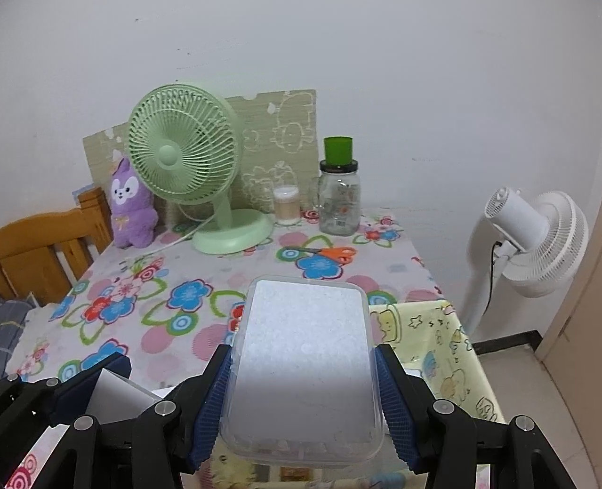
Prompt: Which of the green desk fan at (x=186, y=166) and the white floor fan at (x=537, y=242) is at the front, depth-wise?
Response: the green desk fan

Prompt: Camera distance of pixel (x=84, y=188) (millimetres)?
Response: 627 mm

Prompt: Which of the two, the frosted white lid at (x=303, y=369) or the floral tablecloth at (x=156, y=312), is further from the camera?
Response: the floral tablecloth

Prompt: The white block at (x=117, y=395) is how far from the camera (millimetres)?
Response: 97 mm

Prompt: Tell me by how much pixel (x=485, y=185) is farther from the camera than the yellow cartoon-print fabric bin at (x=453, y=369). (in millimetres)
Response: 455 mm

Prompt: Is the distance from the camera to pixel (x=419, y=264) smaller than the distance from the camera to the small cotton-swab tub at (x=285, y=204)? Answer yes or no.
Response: yes

